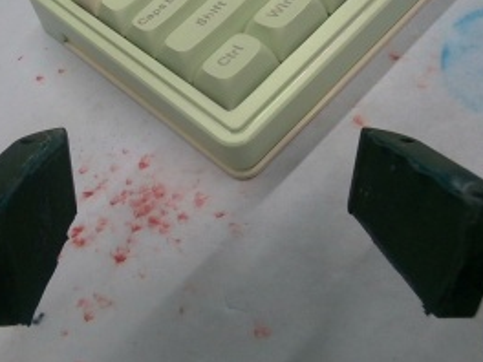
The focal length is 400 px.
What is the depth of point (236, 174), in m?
0.13
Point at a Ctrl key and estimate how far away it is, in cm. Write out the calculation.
Location: (238, 64)
Opposite edges: (209, 94), (261, 43)
Span in the image = √((261 − 209)² + (94 − 43)²) = 73 px
True span ≈ 2.2 cm
Distance = focal length × true span ÷ span in the image = 400 × 2.2 ÷ 73 = 12.1 cm
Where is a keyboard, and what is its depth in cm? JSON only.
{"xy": [233, 41], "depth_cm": 12.5}
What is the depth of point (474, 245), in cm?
7.1
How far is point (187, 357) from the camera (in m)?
0.11
